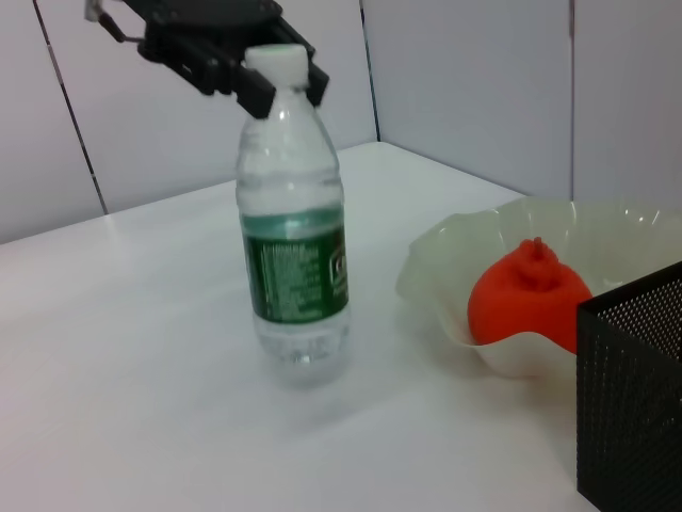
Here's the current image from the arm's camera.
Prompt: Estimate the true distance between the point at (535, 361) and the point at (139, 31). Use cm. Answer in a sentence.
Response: The vector from the point at (535, 361) to the point at (139, 31) has a length of 64.9cm.

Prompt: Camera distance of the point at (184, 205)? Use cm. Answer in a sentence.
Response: The distance between the lens and the point at (184, 205) is 82.7cm.

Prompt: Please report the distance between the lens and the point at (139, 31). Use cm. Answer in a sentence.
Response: Relative to the camera, the point at (139, 31) sits at a depth of 79.5cm.

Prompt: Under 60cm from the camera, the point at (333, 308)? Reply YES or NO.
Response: YES

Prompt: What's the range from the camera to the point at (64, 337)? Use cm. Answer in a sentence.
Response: Along the camera's viewing axis, the point at (64, 337) is 55.8cm out.

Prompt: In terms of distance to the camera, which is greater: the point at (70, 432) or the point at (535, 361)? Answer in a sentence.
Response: Of the point at (70, 432) and the point at (535, 361), the more remote from the camera is the point at (70, 432).

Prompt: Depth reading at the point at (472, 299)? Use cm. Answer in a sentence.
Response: The z-distance from the camera to the point at (472, 299) is 44.4cm.

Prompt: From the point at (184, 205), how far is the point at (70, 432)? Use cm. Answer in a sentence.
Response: The direct distance between the point at (184, 205) and the point at (70, 432) works out to 43.2cm.

